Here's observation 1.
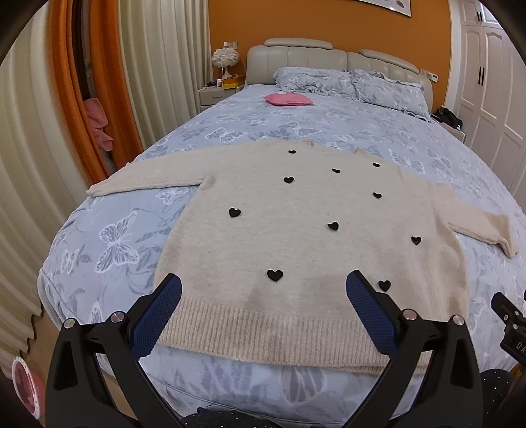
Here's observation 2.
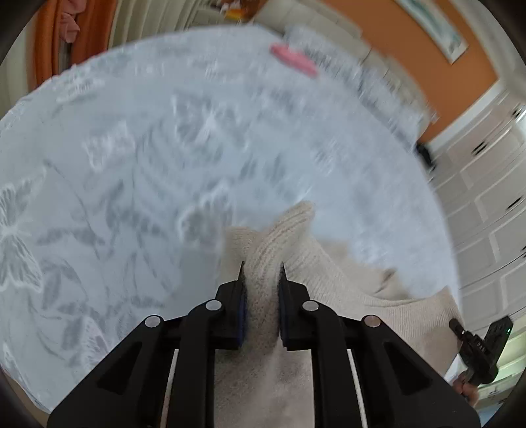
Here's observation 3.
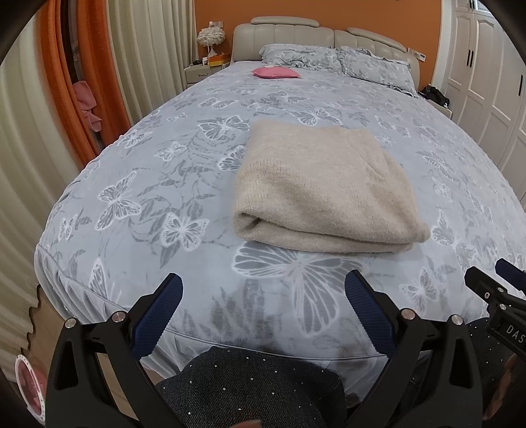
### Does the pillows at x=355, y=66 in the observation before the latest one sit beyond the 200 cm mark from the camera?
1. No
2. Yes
1.

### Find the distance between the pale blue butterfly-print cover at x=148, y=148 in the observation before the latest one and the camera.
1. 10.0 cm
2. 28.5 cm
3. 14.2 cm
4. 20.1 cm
4.

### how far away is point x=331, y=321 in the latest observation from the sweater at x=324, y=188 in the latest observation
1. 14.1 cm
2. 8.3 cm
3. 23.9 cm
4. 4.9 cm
1.

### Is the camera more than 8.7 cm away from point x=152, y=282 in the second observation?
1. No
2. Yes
2.

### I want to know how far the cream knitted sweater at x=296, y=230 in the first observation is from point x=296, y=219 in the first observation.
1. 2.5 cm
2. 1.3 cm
1.

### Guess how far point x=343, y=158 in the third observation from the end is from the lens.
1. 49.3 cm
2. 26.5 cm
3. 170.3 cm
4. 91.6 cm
1.

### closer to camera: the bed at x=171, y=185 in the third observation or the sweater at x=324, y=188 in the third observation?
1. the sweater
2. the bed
1.

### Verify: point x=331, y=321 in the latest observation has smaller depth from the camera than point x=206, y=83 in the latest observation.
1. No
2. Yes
2.

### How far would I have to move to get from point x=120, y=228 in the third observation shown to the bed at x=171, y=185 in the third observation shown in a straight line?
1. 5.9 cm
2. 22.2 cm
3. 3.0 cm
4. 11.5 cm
4.

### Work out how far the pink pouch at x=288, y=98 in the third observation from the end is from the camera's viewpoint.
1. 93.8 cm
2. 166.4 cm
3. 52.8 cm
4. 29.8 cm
1.

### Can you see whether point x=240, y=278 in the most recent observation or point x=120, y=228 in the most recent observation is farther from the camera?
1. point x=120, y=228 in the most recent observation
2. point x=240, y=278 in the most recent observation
1.

